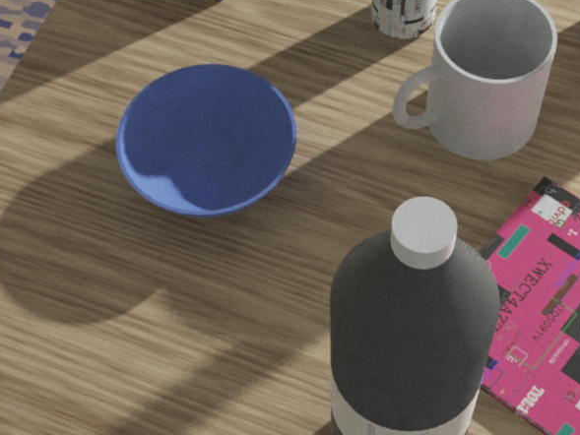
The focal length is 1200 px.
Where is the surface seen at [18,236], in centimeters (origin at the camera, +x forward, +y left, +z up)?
(91.6, 20.9, -1.5)

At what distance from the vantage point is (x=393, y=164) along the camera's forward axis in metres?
0.938

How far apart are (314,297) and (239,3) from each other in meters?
0.288

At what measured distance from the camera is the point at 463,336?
59.3cm

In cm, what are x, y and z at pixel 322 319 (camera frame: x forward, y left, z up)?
(87.3, -2.4, -7.4)

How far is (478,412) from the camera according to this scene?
0.833 m

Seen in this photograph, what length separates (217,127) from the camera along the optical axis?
3.133 ft

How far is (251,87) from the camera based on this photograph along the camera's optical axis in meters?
0.937

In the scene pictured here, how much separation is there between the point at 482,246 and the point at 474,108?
0.104 m

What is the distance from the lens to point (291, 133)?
904mm

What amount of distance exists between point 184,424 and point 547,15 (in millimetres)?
396

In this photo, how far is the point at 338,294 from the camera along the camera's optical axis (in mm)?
615

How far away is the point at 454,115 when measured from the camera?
2.958 feet

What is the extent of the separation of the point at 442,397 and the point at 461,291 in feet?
0.245

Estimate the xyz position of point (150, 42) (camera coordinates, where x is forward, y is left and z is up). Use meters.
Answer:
(1.006, 0.118, 0.147)

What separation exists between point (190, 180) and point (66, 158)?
4.08 inches

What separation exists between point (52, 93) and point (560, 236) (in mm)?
424

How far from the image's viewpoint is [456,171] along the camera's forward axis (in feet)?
3.059
